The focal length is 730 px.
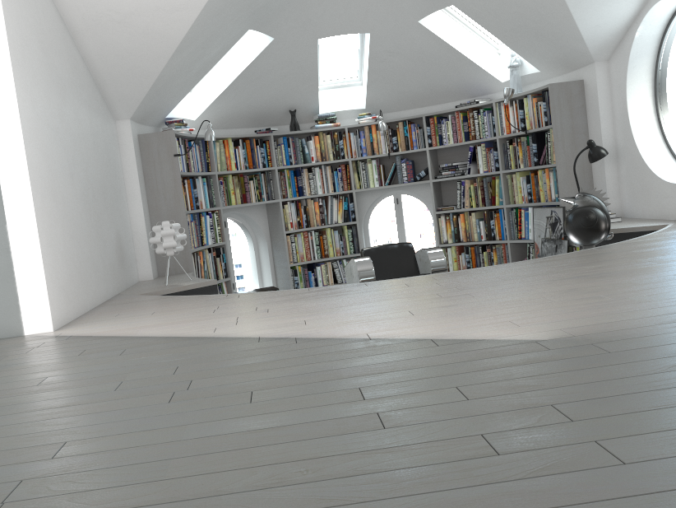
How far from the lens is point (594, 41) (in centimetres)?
656

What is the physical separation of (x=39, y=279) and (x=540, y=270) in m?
2.81

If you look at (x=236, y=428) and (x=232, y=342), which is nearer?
(x=236, y=428)

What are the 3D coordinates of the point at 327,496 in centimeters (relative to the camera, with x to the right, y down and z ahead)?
(-2, 46, 139)

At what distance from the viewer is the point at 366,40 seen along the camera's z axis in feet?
26.8

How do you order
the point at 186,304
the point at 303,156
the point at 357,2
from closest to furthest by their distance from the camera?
the point at 186,304
the point at 357,2
the point at 303,156

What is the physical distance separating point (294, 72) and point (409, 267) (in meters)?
2.70

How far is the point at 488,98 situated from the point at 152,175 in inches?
157

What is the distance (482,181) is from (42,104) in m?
5.23

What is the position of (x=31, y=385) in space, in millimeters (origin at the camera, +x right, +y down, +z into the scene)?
(-1153, 495, 2705)

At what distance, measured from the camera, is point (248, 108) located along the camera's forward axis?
8328mm

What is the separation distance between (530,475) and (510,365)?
0.82 meters

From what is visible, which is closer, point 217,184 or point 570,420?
point 570,420

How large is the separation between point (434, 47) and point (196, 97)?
264cm

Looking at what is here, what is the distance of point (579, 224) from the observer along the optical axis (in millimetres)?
5539

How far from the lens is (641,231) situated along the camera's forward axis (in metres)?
5.92

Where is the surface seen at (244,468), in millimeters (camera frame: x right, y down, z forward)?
(-204, 469, 1586)

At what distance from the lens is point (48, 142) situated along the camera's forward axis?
176 inches

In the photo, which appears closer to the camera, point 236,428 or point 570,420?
point 570,420

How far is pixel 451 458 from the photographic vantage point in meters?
1.51

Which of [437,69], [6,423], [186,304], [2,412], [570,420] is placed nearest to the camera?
[570,420]

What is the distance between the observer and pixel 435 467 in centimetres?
147

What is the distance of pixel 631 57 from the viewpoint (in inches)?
257
